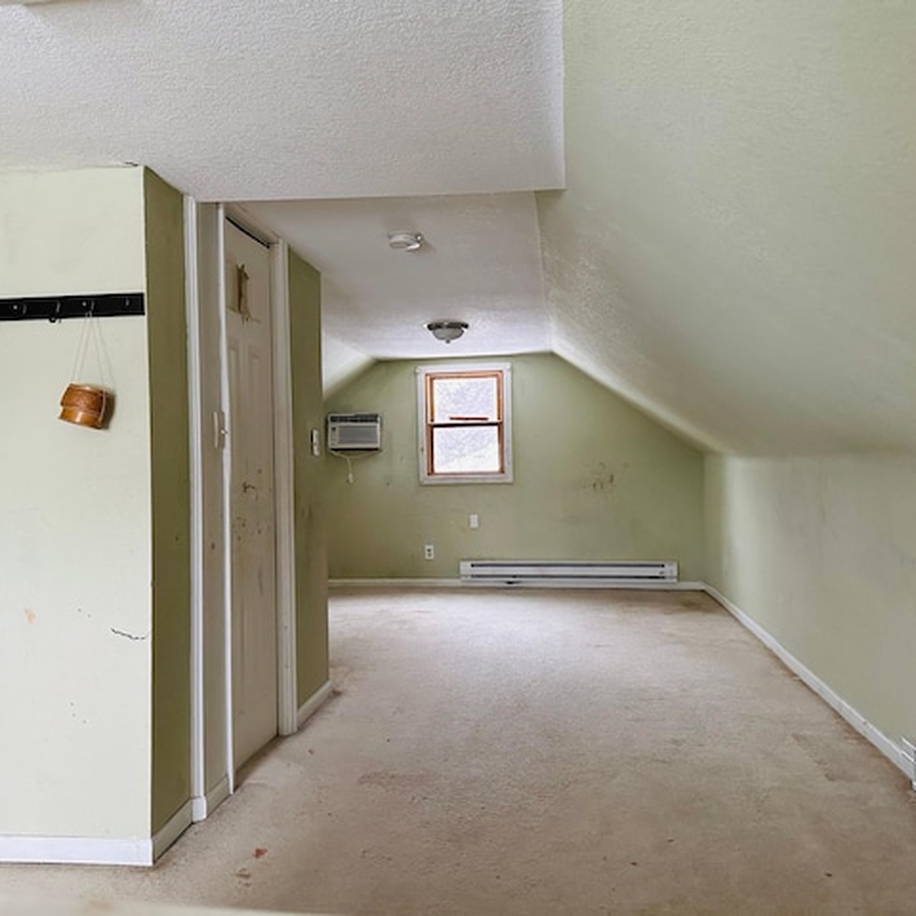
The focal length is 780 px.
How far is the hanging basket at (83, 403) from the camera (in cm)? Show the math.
Opposite edges: (60, 405), (113, 405)
Physical size: about 14.8 cm
Apparent size = 113 - 60 = 53 px
Distance from the camera = focal length * physical size / apparent size = 780 * 14.8 / 53 = 217.8 cm
